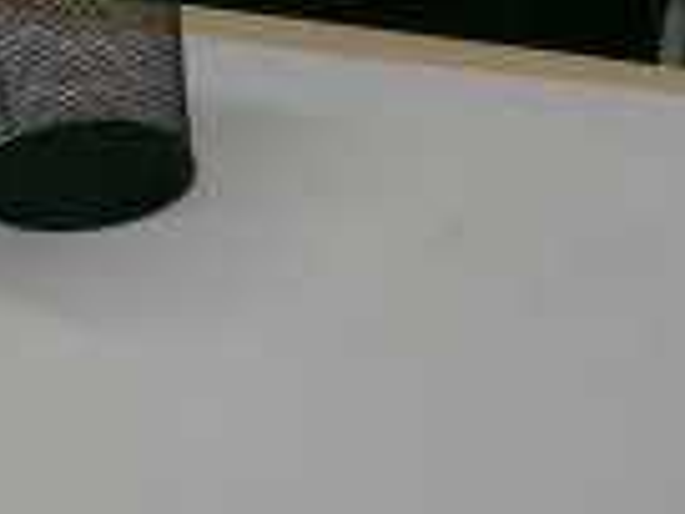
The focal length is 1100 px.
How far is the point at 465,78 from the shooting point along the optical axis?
0.492m

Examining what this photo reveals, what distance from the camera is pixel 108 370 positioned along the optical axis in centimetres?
30.1

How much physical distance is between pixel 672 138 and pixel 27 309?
24.9cm

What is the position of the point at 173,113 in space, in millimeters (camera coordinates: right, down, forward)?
(-59, -48, 382)

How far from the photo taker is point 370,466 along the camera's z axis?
26.5 cm

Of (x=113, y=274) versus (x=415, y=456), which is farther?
(x=113, y=274)

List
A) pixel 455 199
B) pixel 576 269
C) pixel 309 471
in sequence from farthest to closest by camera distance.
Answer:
pixel 455 199 > pixel 576 269 > pixel 309 471

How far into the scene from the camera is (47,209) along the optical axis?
369 millimetres

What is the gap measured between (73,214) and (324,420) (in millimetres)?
137

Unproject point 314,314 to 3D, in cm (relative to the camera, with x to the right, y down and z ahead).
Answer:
(-0.9, 1.8, 32.6)

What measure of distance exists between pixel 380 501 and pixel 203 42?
33.9cm

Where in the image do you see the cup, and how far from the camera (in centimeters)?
(62,32), 34.2 centimeters

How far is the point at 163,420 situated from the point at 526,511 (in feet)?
0.311

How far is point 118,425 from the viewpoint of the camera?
27.9cm

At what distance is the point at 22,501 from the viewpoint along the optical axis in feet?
0.830

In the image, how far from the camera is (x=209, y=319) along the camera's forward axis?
1.060 ft

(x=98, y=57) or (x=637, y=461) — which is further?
(x=98, y=57)

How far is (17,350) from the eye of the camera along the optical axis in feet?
1.014
